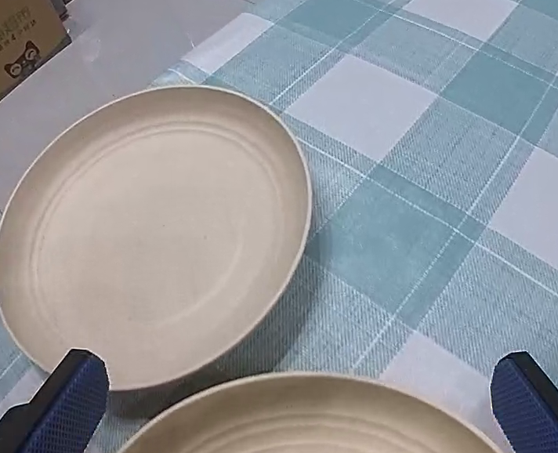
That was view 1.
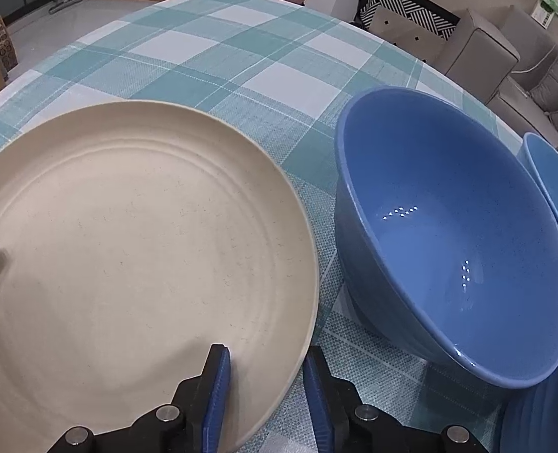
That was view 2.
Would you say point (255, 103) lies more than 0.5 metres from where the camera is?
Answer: no
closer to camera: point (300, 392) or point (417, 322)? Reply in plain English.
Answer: Out of point (300, 392) and point (417, 322), closest to the camera is point (417, 322).
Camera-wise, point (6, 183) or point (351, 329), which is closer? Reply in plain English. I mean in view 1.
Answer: Between point (351, 329) and point (6, 183), the nearer to the camera turns out to be point (351, 329).
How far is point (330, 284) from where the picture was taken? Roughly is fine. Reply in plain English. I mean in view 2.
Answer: The photo places point (330, 284) at a depth of 0.18 metres.
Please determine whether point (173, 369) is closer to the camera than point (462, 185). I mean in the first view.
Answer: yes
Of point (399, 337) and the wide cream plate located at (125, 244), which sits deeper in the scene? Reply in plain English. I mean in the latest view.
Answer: In terms of distance to the camera, between point (399, 337) and the wide cream plate located at (125, 244) the larger belongs to the wide cream plate located at (125, 244).
